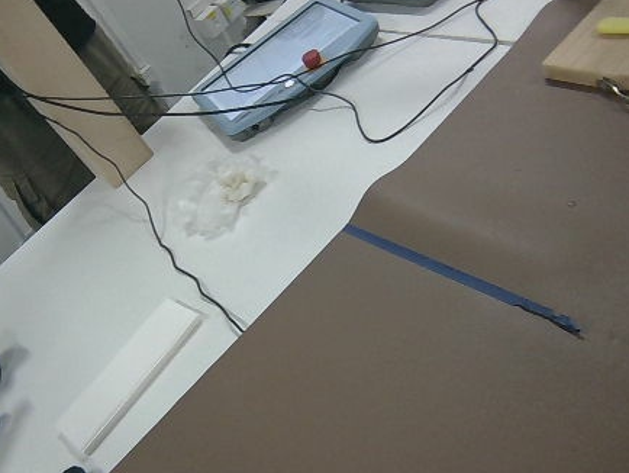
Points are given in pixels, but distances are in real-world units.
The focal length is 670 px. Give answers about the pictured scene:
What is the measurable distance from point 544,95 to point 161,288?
52.8cm

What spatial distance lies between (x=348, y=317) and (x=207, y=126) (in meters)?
0.650

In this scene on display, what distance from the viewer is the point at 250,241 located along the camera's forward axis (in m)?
0.886

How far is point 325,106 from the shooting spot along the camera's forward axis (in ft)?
3.375

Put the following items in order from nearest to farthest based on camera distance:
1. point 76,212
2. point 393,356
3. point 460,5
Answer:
point 393,356
point 460,5
point 76,212

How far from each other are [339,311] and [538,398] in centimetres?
18.8

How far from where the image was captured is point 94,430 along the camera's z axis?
0.763 meters

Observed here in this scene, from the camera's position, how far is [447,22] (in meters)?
1.034

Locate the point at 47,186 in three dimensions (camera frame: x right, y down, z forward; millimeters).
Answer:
(-566, -106, 1398)

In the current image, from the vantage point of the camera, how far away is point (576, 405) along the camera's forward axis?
44.9 cm

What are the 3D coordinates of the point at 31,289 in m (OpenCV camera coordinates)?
(-0.454, 0.084, 1.049)

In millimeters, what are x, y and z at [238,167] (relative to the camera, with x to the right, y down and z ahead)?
(-110, -99, 974)

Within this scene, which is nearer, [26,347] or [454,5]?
[26,347]

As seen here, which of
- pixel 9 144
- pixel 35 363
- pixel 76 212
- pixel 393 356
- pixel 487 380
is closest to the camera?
pixel 487 380

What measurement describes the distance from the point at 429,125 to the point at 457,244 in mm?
342

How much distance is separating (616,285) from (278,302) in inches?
11.18

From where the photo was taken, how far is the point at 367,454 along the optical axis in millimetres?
486

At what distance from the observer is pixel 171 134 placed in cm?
118.6

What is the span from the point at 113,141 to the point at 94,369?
422mm

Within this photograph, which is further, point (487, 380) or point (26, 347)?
point (26, 347)

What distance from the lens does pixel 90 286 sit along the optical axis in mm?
979

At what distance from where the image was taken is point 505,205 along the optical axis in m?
0.594

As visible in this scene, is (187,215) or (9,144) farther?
(9,144)
